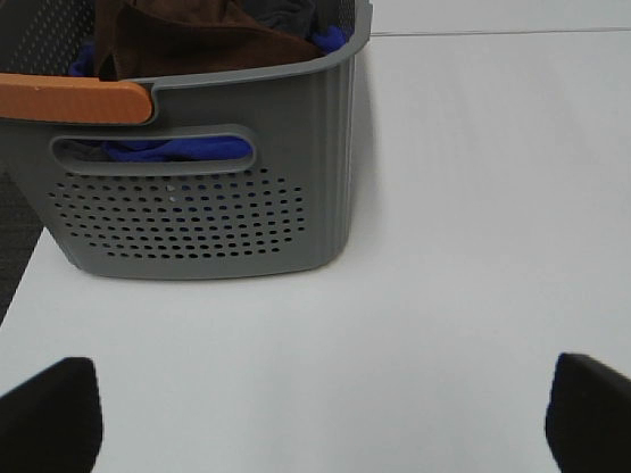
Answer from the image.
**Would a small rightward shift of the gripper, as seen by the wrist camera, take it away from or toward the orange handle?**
away from

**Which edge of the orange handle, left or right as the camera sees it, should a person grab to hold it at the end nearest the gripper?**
right

